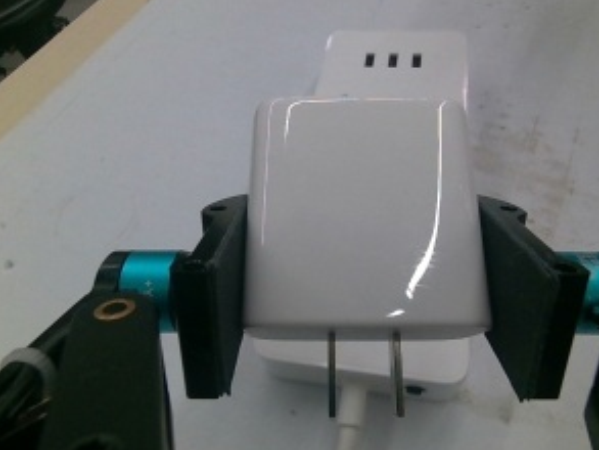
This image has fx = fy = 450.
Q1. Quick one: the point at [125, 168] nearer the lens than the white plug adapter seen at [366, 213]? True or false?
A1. false

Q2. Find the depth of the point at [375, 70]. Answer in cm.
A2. Roughly 26.2cm from the viewpoint.

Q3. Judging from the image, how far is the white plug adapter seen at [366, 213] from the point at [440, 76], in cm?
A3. ~19.2cm

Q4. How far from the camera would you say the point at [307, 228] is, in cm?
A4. Around 9.2cm.

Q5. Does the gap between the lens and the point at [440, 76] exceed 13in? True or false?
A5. false

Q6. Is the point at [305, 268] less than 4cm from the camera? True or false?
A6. false

